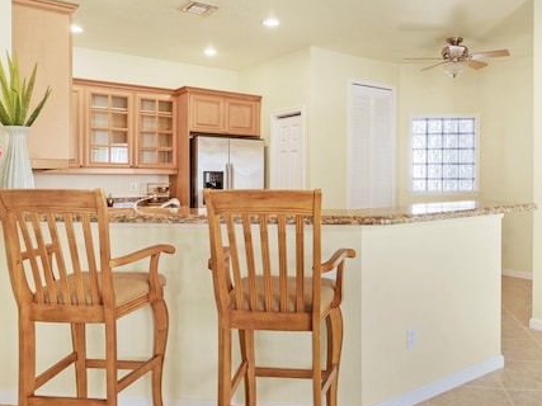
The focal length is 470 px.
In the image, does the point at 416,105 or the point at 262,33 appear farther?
the point at 416,105

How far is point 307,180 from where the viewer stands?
5191 millimetres

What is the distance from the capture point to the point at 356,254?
2079 millimetres

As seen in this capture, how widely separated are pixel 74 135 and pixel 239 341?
137 inches

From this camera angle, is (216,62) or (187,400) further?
(216,62)

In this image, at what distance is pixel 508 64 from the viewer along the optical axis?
216 inches

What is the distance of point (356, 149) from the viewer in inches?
219

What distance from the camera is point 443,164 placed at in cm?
605

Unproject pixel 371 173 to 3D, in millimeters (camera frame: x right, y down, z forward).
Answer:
(1231, -366, 5695)

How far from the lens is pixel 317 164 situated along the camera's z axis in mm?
5201

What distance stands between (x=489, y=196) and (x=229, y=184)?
10.6 feet

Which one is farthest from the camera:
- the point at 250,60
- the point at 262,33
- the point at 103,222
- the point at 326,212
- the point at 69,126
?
the point at 250,60

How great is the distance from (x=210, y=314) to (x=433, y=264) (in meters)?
1.22

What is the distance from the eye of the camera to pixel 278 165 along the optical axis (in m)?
5.63

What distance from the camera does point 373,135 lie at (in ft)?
18.7

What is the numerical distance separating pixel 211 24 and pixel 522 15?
2846mm

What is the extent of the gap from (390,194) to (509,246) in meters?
1.59

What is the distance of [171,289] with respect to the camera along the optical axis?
2.47 m

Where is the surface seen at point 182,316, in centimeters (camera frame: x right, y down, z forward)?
(-45, 58, 247)

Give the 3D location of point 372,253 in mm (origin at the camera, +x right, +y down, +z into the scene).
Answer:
(498, 244, 2279)

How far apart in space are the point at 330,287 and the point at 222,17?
3133 millimetres

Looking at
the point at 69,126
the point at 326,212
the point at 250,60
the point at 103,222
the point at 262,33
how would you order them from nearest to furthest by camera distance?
the point at 103,222, the point at 326,212, the point at 69,126, the point at 262,33, the point at 250,60
